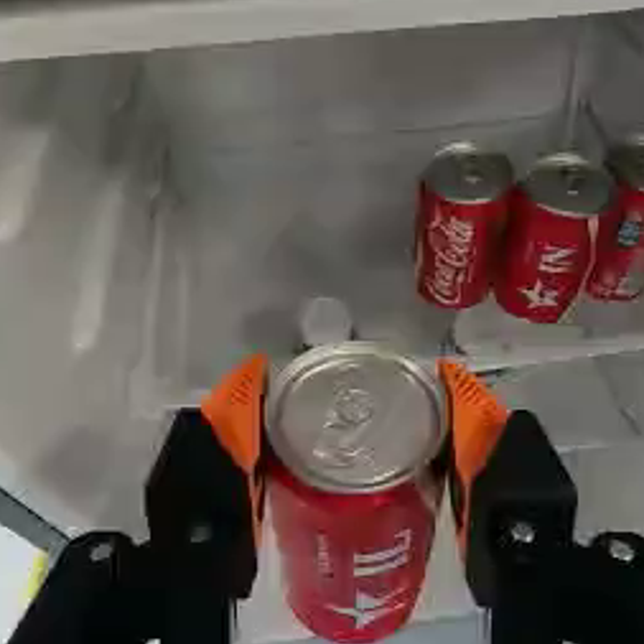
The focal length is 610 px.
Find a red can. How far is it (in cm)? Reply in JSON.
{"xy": [563, 197], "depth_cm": 34.1}
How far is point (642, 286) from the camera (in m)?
0.409
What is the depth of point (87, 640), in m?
0.108
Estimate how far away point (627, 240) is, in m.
0.369
